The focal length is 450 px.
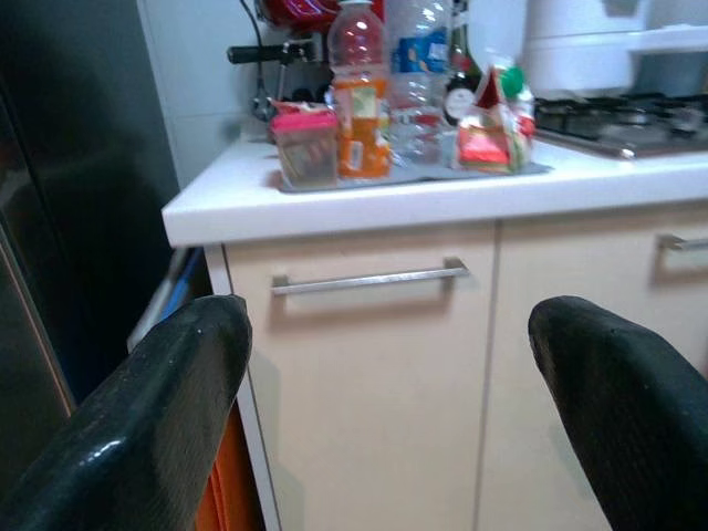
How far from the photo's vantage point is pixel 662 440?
6.1 cm

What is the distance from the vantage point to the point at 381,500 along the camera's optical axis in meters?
0.663

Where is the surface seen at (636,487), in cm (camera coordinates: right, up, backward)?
(4.1, -3.2, -6.7)

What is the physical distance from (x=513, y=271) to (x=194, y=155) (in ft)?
2.314

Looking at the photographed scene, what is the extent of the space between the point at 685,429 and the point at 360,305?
0.454 m

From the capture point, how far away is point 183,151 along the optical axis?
92.9cm

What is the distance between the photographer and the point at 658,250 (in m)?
0.527

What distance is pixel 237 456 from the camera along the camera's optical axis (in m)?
0.590

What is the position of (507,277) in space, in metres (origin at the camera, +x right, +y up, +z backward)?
(0.173, -0.010, -0.519)

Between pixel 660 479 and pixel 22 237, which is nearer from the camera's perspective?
pixel 660 479

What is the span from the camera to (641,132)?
58.5 cm

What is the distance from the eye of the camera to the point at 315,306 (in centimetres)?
50.3

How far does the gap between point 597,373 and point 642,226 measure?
1.719 feet

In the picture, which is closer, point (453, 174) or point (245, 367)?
point (245, 367)

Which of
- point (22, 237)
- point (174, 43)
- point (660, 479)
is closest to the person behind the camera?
point (660, 479)

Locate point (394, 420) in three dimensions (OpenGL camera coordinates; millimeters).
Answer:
(50, -200, -593)

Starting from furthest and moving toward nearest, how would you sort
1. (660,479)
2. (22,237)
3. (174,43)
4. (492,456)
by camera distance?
1. (174,43)
2. (492,456)
3. (22,237)
4. (660,479)

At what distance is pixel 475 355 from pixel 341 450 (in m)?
0.220

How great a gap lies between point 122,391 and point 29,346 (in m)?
0.487

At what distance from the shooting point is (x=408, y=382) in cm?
56.7

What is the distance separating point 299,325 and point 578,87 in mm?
643

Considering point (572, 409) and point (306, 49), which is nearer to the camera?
point (572, 409)

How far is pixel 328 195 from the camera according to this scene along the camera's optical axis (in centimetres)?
45.3
